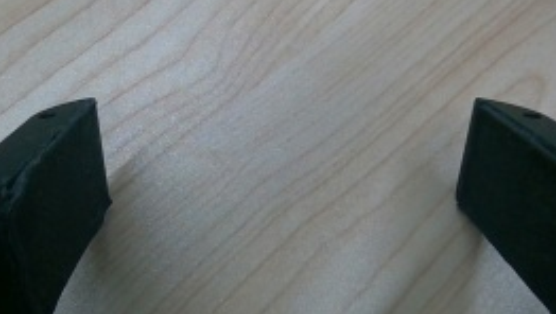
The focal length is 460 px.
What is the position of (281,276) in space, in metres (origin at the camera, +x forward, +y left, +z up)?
(0.101, -0.001, -0.026)

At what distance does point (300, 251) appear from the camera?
0.338 ft

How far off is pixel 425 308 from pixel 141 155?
73 mm

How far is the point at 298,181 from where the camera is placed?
0.358ft

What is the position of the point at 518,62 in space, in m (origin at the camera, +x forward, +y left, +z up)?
(0.125, -0.064, 0.025)

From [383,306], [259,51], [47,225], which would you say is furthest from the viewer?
[259,51]

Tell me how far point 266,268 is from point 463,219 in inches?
1.84

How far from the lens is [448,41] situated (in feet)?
0.415

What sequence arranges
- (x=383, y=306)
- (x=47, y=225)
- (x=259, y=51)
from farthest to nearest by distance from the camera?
1. (x=259, y=51)
2. (x=383, y=306)
3. (x=47, y=225)

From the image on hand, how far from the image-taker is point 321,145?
0.370 ft

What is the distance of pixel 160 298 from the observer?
3.85 inches

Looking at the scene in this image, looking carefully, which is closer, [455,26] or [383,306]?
[383,306]

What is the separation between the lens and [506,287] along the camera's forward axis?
103mm

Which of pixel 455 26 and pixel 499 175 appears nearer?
pixel 499 175

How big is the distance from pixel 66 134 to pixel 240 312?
0.051 metres

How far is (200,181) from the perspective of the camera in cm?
10.8

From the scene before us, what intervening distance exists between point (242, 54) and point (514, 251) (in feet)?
0.253

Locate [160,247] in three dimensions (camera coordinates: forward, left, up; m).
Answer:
(0.102, 0.026, -0.020)

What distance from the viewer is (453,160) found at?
114 millimetres

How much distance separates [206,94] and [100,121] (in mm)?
28

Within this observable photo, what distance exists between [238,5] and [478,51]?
2.61 inches

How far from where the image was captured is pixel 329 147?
11.3 cm

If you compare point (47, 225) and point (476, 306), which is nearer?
point (47, 225)
